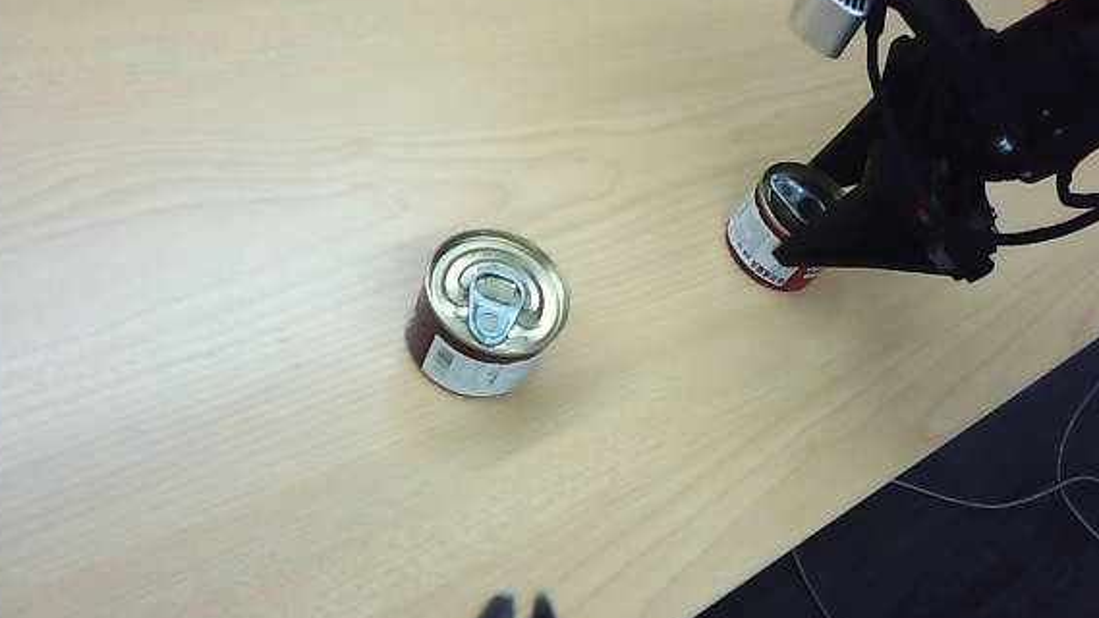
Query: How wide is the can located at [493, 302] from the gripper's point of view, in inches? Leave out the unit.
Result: 1.9
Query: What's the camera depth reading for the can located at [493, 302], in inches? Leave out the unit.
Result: 12.4
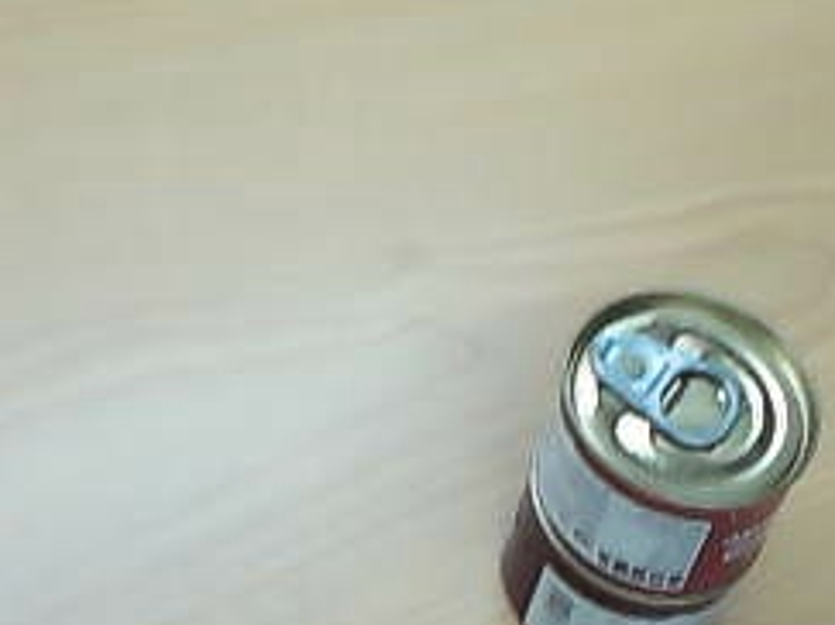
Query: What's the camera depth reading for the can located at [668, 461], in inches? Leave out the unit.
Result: 12.6
